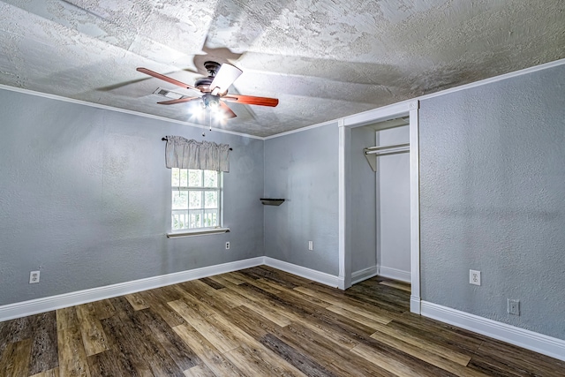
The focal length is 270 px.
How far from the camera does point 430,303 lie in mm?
2924

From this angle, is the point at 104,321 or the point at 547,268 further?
the point at 104,321

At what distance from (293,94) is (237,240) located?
2.80 meters

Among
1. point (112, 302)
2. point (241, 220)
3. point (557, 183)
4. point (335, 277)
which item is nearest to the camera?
point (557, 183)

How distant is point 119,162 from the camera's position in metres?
3.56

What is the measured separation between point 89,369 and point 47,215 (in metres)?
1.91

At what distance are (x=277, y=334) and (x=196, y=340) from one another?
29.5 inches

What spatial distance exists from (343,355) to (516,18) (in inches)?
105

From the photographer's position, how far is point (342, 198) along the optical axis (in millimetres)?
3869

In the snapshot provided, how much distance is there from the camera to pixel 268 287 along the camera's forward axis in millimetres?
3850

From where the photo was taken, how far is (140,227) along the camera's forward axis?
374 cm

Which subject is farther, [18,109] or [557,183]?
[18,109]

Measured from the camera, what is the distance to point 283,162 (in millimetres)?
4793

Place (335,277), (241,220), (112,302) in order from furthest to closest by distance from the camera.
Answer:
(241,220) > (335,277) > (112,302)

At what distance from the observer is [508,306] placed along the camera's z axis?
2.45 meters

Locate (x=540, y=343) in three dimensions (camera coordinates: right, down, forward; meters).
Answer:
(2.18, 1.30, 2.27)

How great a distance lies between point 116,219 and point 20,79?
1.76 m

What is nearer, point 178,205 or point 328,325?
point 328,325

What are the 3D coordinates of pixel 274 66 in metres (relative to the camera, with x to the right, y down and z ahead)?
(-0.07, -1.06, 2.34)

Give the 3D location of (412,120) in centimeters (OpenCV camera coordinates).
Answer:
(149, -78, 309)

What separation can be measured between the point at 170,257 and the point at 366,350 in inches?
115

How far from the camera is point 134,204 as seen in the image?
368 cm

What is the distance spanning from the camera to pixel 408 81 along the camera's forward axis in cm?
261
